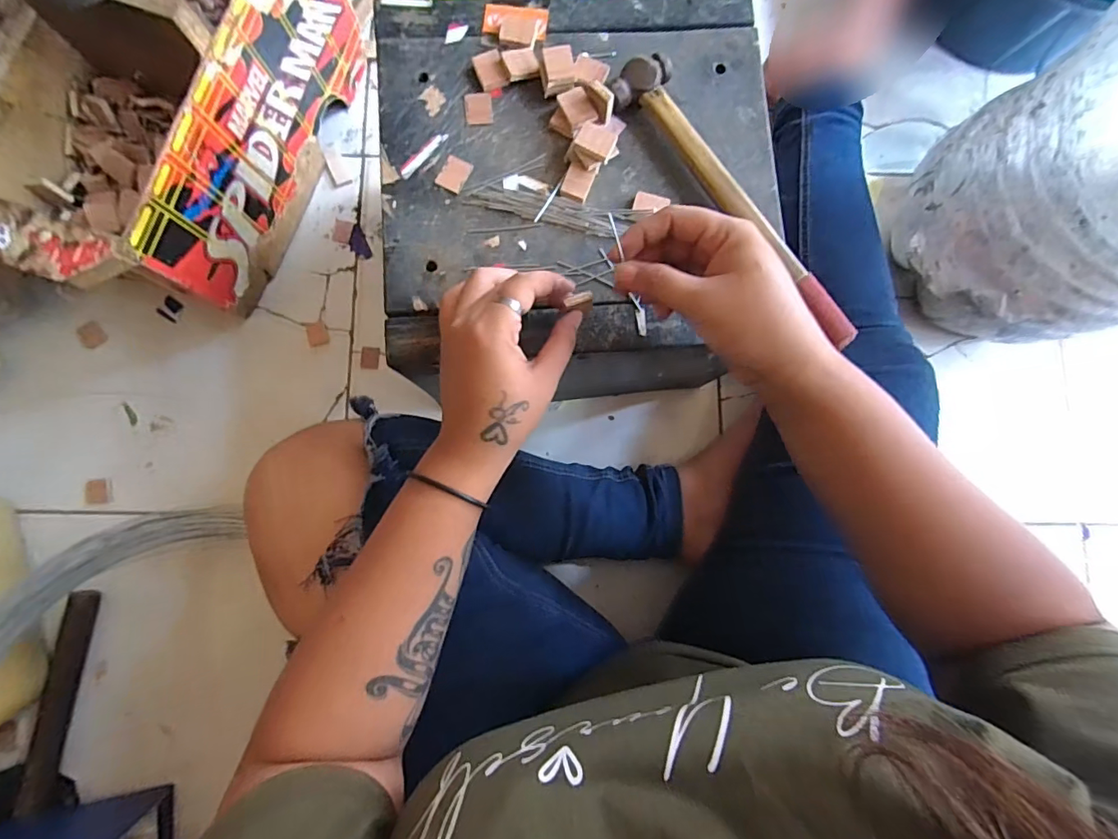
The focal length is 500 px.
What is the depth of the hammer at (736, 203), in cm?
34.0
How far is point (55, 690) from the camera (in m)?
0.470
